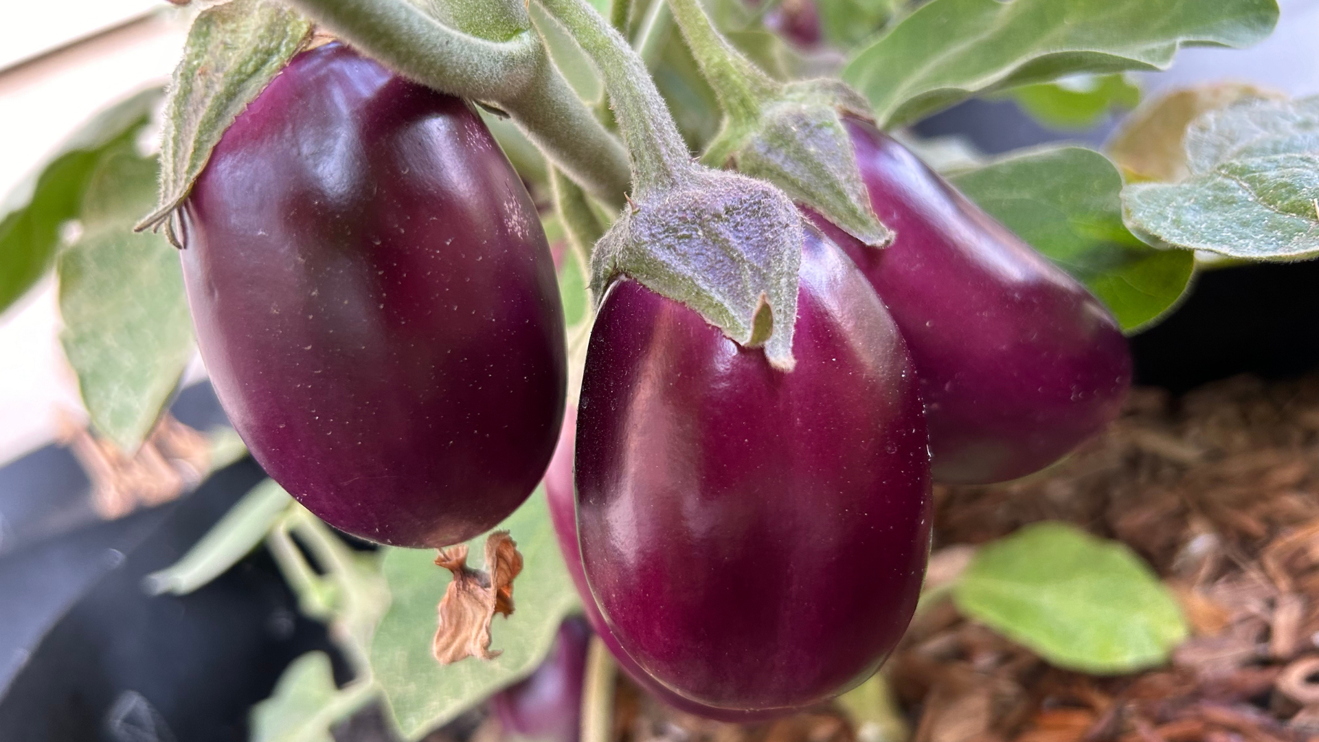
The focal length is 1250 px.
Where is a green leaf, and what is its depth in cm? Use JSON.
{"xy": [123, 304], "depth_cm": 33.2}
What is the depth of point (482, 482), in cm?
23.2
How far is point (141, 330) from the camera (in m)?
0.33
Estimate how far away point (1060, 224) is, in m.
0.32
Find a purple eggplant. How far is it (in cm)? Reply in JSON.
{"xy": [379, 301], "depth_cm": 21.8}
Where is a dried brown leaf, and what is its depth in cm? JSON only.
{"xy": [475, 598], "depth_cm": 25.4}
